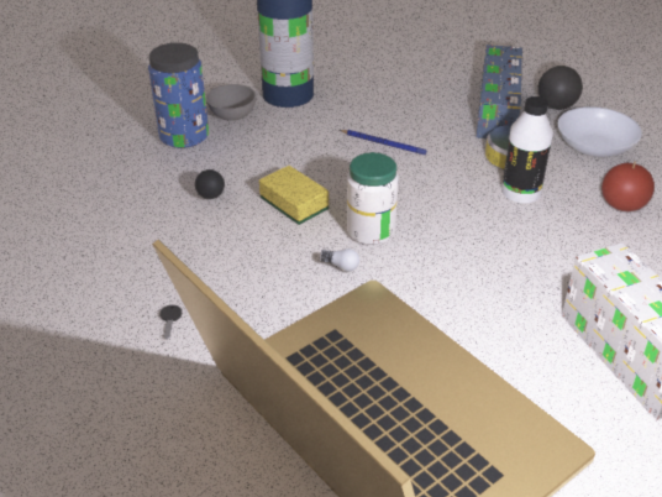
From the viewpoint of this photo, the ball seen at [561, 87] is 1353 millimetres away.
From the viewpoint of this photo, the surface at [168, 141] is 1308 millimetres away.
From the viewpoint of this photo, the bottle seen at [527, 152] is 1152 millimetres away.
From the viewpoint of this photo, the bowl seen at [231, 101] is 1409 millimetres away.
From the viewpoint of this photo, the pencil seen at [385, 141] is 1316 millimetres away.
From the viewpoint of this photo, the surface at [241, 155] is 1302 millimetres away.
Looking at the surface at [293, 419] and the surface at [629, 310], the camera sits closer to the surface at [293, 419].
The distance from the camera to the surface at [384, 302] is 1030 millimetres.
